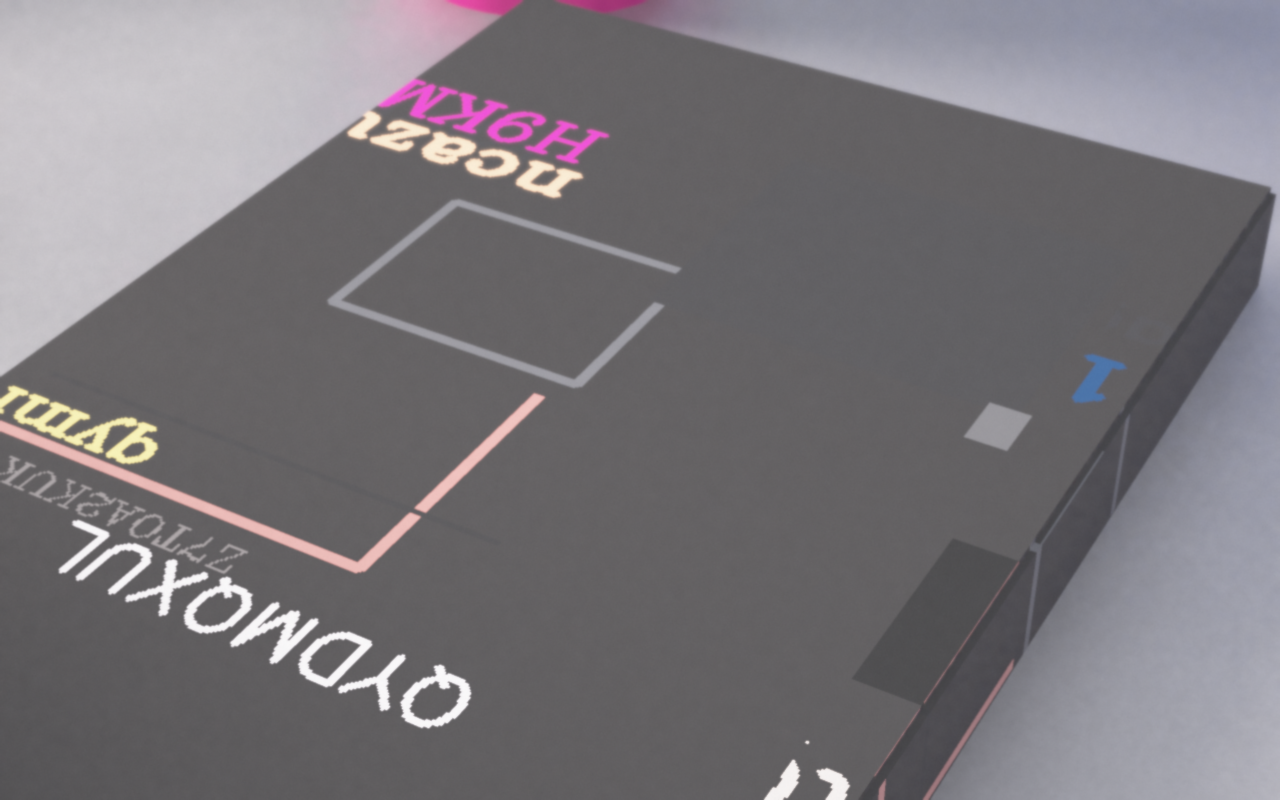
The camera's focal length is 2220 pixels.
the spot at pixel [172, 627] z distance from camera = 273 mm
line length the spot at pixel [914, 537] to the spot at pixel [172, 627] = 95 mm
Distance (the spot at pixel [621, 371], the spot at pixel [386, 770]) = 83 mm
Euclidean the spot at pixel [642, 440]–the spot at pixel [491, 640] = 44 mm
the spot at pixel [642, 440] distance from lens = 304 mm
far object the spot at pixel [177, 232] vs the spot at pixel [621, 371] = The spot at pixel [177, 232]
